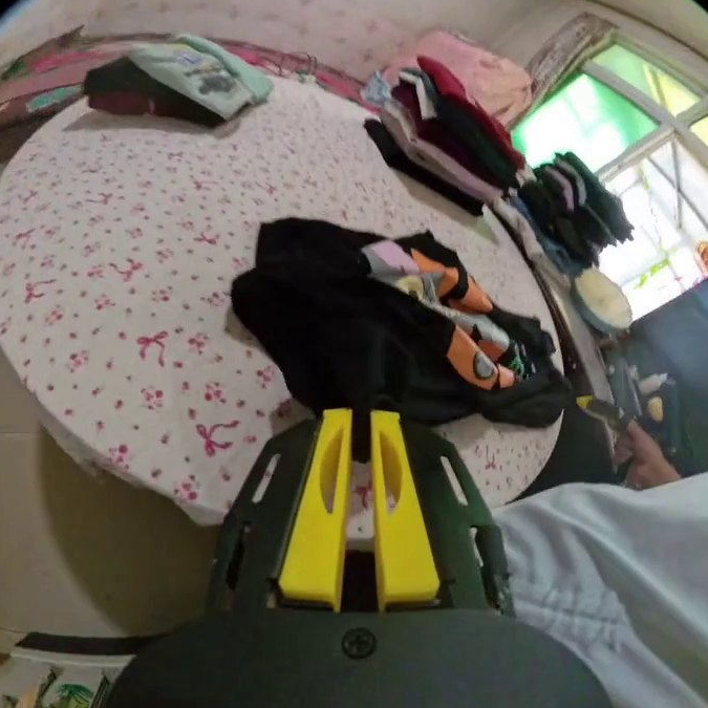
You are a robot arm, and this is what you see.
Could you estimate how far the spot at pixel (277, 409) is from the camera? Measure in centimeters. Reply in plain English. Close to 26.8 cm.
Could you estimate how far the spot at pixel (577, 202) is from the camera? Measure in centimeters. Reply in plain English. Close to 87.7 cm.
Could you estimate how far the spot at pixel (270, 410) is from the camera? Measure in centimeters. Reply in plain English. Close to 26.3 cm.
